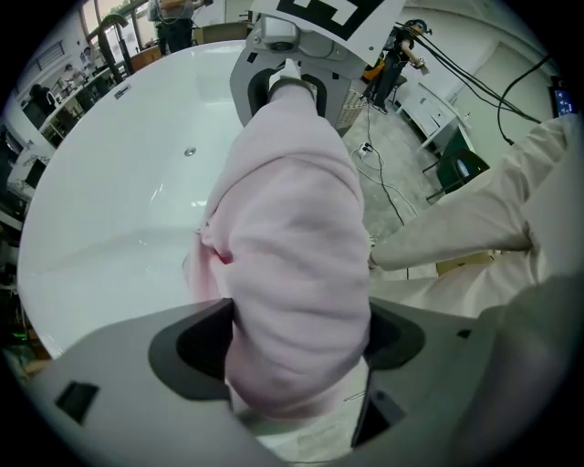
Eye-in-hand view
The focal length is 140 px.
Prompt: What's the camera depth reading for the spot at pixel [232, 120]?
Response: 72.2 cm

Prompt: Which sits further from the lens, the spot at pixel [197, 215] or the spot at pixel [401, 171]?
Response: the spot at pixel [401, 171]

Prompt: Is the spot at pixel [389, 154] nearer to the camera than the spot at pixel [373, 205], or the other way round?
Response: the spot at pixel [373, 205]

